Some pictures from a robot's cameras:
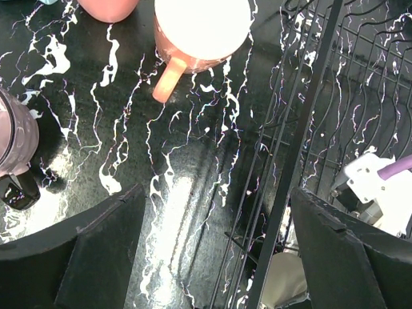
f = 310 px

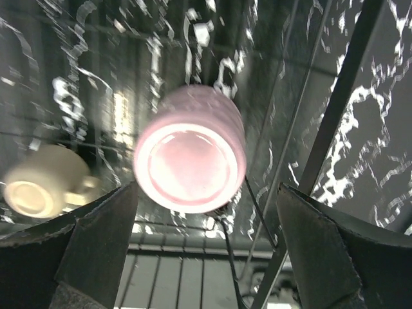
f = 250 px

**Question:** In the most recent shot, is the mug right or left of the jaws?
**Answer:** left

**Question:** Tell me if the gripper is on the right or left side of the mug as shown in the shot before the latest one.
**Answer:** right

